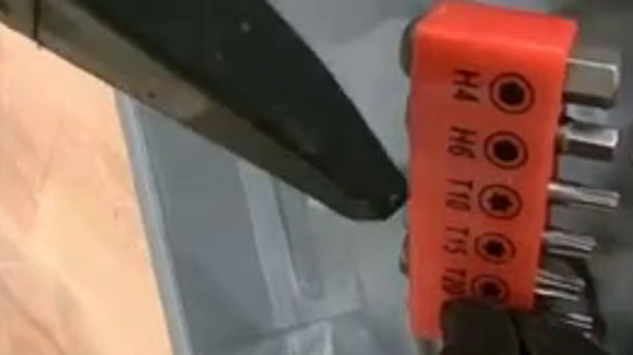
Input: What's the range from the camera to the small red bit holder at (495, 156)?
Output: The picture puts the small red bit holder at (495, 156) at a depth of 96 mm.
Input: What's the front-to-back distance from pixel (553, 37) to pixel (573, 173), relative to the camera?
Output: From the camera, pixel (573, 173) is more distant than pixel (553, 37) by 20 mm.
Input: Please tell me whether pixel (132, 79) or pixel (527, 239) is farther from the camera.
Output: Between pixel (132, 79) and pixel (527, 239), the object deeper in the scene is pixel (527, 239).
Input: Need depth of pixel (480, 193) from the camera.
Output: The camera's distance to pixel (480, 193) comes out to 99 mm.
Input: What's the distance from my viewpoint to pixel (415, 110)?
Output: Relative to the camera, pixel (415, 110) sits at a depth of 97 mm.
Input: Depth of pixel (334, 319) from the viewer?
Output: From the viewpoint of this photo, pixel (334, 319) is 145 mm away.
